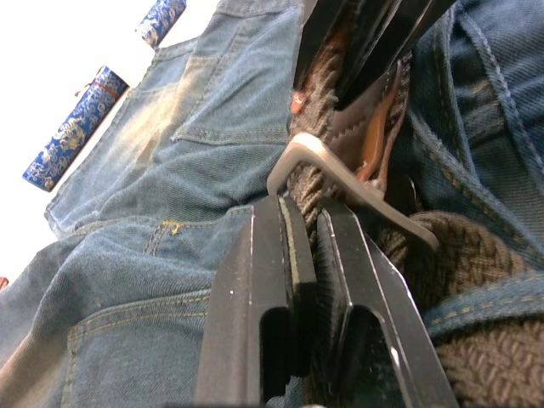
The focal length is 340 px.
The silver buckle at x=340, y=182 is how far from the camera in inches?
About 3.3 inches
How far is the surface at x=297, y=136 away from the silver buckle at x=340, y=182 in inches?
About 0.7 inches
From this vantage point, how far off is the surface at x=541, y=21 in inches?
About 4.4 inches
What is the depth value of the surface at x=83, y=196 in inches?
About 14.0 inches
